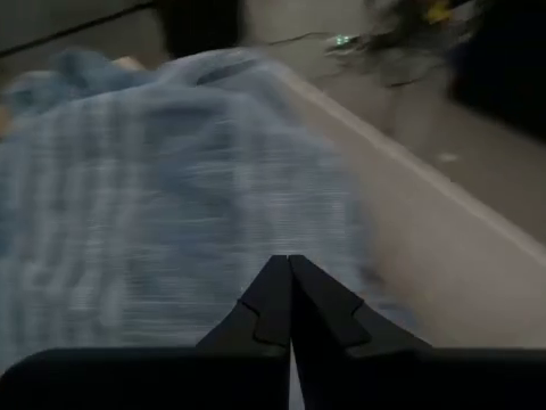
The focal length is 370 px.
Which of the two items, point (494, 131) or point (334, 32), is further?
point (334, 32)

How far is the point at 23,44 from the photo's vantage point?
209.2 centimetres

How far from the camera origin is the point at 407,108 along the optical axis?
83.15 inches

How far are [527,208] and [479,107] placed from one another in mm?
652

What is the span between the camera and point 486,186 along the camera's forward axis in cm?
180.2

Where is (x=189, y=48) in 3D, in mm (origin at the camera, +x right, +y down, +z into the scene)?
(-465, -865, 2024)

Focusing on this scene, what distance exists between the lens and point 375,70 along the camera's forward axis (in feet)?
7.55

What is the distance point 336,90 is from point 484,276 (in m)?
2.02

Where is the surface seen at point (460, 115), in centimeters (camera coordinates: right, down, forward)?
(103.5, -49.5, 209.5)

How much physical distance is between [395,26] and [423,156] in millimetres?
1093

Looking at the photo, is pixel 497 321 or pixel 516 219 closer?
pixel 497 321

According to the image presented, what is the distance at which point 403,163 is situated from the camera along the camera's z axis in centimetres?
30.7

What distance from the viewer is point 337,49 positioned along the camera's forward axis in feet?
7.90

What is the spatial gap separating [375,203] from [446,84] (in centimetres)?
223.2

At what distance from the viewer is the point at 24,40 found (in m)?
2.12

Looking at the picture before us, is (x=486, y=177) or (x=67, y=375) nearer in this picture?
(x=67, y=375)

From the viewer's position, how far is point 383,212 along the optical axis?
0.35 metres
